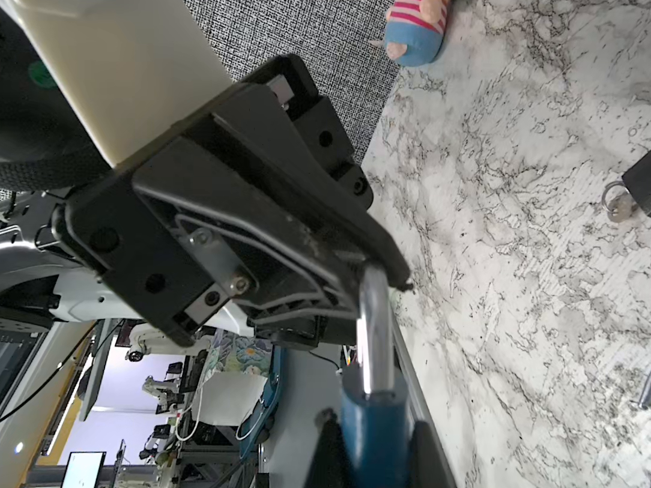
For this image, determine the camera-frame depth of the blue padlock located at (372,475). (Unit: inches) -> 3.0in
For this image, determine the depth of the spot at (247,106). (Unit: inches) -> 5.1in
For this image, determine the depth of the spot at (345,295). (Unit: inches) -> 3.7in
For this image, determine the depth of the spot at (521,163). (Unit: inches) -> 12.4in
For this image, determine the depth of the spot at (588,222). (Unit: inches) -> 9.6in
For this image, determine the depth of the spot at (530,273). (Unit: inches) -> 11.3in
